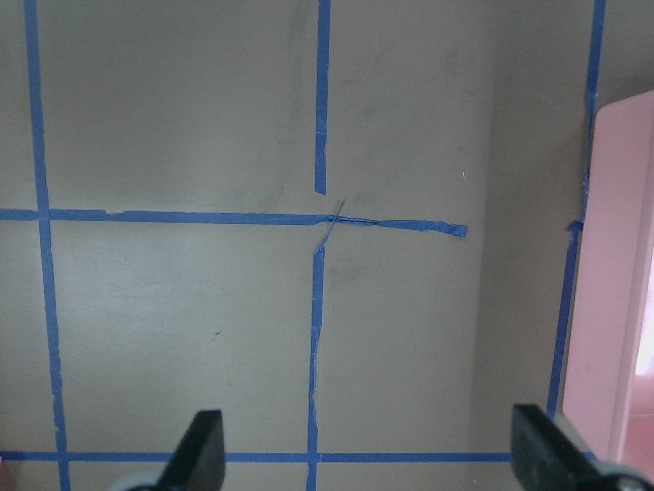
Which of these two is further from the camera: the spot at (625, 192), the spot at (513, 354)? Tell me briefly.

Probably the spot at (513, 354).

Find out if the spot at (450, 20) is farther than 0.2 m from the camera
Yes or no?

yes

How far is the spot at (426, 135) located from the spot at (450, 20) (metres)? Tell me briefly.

About 0.097 m apart.

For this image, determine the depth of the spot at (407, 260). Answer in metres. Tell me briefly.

Approximately 0.440 m.

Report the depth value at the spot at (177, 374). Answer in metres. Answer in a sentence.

I'd say 0.453 m.

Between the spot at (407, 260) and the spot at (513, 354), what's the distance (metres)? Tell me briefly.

Around 0.142 m, point to point.

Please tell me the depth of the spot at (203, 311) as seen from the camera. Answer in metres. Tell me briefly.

About 0.442 m from the camera.

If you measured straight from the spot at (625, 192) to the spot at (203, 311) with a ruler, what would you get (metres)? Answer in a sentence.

It comes to 0.371 m.

